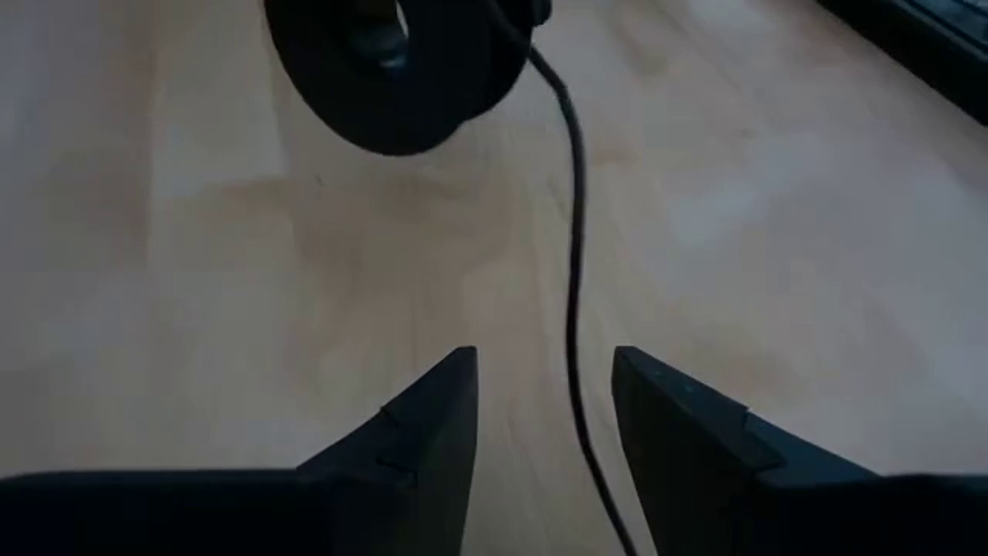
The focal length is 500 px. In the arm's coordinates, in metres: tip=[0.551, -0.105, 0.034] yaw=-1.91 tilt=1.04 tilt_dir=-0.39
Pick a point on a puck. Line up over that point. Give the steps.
Puck: pixel (394, 70)
Where the gripper would land: (528, 421)
Error right in the picture ~ -0.040 m
Error up in the picture ~ 0.075 m
Picture right, in the arm's axes = (cos(yaw), sin(yaw)) = (cos(-1.91), sin(-1.91)) = (-0.333, -0.943)
Picture up, in the arm's axes = (-sin(yaw), cos(yaw)) = (0.943, -0.333)
Move = error right * picture right + error up * picture up = -0.040 * (-0.333, -0.943) + 0.075 * (0.943, -0.333) = (0.084, 0.013) m
Goal = tip + move = (0.551, -0.105) + (0.084, 0.013) = (0.635, -0.092) m
Length of the move = sqrt(0.084**2 + 0.013**2) = 0.085 m
Lined up before moving (within 0.02 m)? 0.085 >= 0.02, so no
